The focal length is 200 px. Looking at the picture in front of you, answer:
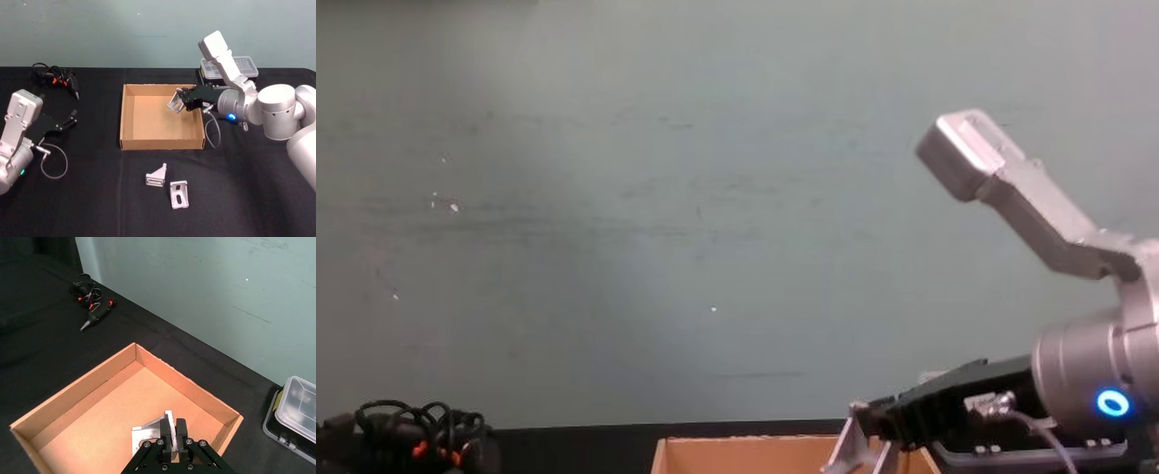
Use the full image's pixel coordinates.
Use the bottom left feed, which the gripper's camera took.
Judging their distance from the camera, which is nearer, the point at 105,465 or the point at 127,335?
the point at 105,465

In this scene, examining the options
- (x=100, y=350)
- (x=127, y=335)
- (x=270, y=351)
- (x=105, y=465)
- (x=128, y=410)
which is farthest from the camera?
(x=270, y=351)

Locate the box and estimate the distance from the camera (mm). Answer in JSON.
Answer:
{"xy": [79, 395], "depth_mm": 284}

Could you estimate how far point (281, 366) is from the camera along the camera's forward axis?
0.61 metres

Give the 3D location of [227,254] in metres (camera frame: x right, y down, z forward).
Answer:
(0.195, -0.285, 0.544)

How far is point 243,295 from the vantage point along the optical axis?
571mm

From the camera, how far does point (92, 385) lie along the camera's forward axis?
29.6 cm

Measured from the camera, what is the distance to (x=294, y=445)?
0.25 m

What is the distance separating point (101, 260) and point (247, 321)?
2.454ft

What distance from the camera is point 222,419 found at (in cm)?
28.1

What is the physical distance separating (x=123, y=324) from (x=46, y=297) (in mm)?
219

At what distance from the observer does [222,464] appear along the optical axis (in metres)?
0.11

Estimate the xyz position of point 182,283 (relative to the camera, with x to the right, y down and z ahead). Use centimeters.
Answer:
(8.9, -26.1, 69.5)

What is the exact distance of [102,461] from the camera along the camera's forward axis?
0.777 ft

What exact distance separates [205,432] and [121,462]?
0.394ft

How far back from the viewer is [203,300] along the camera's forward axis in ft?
2.21

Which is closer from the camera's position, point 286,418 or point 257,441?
point 286,418

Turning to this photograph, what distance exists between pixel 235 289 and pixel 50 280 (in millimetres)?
529

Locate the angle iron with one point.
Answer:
(148, 435)
